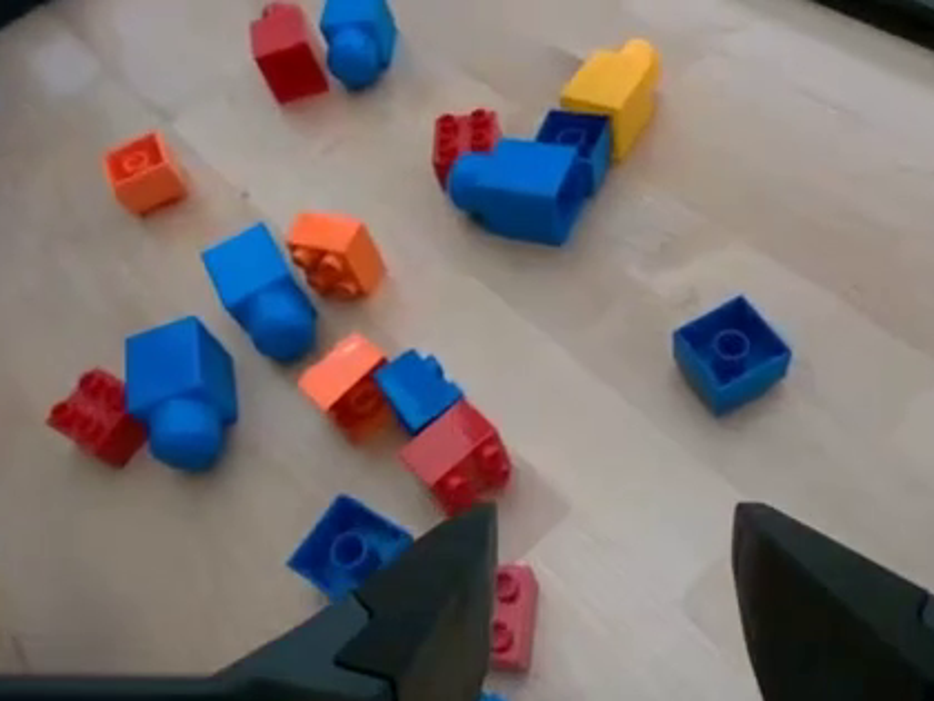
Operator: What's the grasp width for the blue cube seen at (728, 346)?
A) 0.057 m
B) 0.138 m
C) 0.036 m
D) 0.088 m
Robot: C
